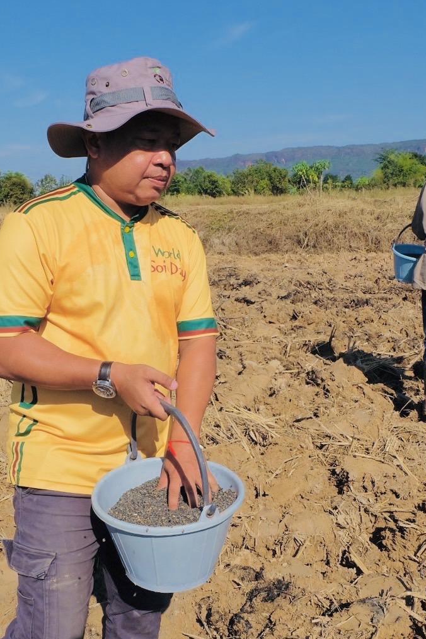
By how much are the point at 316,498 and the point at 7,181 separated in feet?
101

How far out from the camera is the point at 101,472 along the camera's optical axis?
5.47 ft

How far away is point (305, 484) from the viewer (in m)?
3.52

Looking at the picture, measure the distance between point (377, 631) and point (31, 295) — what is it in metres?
1.84

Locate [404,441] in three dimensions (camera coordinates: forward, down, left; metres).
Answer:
(4.03, 0.76, -1.18)

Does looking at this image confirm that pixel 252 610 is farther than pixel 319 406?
No

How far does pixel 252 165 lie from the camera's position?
47.3 m

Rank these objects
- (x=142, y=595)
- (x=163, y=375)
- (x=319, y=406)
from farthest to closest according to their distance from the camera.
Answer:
(x=319, y=406)
(x=142, y=595)
(x=163, y=375)

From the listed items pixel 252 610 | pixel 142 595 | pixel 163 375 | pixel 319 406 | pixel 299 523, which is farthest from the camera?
pixel 319 406

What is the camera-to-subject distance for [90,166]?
66.1 inches

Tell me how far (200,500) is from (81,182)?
0.89 meters

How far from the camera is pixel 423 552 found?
292 cm

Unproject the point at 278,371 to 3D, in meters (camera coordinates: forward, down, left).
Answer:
(5.26, 0.42, -0.52)

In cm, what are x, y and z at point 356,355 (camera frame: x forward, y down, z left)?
(561, 31, -122)

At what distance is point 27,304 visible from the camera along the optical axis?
150 centimetres

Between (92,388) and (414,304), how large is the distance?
637cm

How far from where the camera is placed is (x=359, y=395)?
477 cm

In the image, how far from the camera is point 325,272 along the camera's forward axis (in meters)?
9.69

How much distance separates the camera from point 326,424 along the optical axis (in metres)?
4.24

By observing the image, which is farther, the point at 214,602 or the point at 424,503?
the point at 424,503

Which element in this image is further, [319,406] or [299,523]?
[319,406]

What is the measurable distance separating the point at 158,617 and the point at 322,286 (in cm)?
699

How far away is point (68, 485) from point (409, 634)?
1.58m
